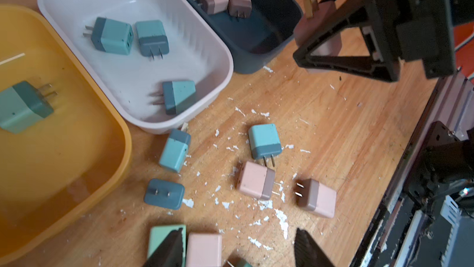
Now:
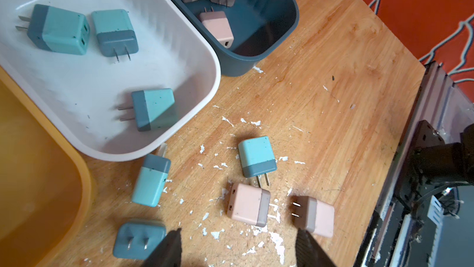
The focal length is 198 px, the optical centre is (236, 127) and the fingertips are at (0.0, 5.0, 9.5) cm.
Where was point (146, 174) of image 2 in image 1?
[171, 144]
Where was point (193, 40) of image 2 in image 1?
[212, 41]
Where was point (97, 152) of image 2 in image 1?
[137, 120]
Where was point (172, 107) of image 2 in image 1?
[193, 95]
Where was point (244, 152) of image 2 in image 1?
[253, 136]
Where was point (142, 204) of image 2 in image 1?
[167, 166]
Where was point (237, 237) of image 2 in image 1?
[245, 209]
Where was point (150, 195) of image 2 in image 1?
[173, 160]
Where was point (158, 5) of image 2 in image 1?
[185, 15]
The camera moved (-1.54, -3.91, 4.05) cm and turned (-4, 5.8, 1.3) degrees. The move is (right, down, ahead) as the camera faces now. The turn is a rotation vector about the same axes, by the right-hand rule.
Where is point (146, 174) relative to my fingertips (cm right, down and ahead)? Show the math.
Same point in image 1: (171, 144)
Lens distortion: small
With the camera's turn undone = (171, 144) rotated by (4, -5.8, -1.3) degrees = (149, 132)
Shift in y = 132 - 174 = -42 px
Pixels from centre = 132 - 127 = 5 px
Depth = (focal length * move down - pixels from centre * move ahead) / shift = (198 * (-3.91) - 5 * 4.05) / (-42) = (-774.18 - 20.25) / (-42) = -794.43 / (-42) = 18.9 cm
Right of the camera: about -8.6 cm
Down from the camera: about 4.2 cm
From the fingertips = (right, down, depth) - fingertips = (-8.6, 4.2, 18.9) - (0.0, 5.0, 9.5) = (-8.6, -0.8, 9.4) cm
Would the fingertips close on that exact spot? no
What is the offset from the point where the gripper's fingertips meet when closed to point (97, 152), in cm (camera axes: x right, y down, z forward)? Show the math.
Same point in image 1: (137, 120)
Lens distortion: small
With the camera's turn undone = (137, 120) rotated by (4, -5.8, -1.3) degrees = (110, 108)
Shift in y = 108 - 152 = -44 px
Pixels from centre = 108 - 127 = -19 px
Depth = (focal length * move down - pixels from centre * move ahead) / shift = (198 * (-3.91) - (-19) * 4.05) / (-44) = (-774.18 - (-76.95)) / (-44) = -697.23 / (-44) = 15.8 cm
Right of the camera = (x - centre x) * depth / focal length = (97 - 236) * 15.8 / 198 = -11.1 cm
Down from the camera = (y - centre y) * depth / focal length = (152 - 127) * 15.8 / 198 = 2.0 cm
From the fingertips = (right, down, depth) - fingertips = (-11.1, 2.0, 15.8) - (0.0, 5.0, 9.5) = (-11.1, -3.0, 6.3) cm
Would the fingertips close on that exact spot? no
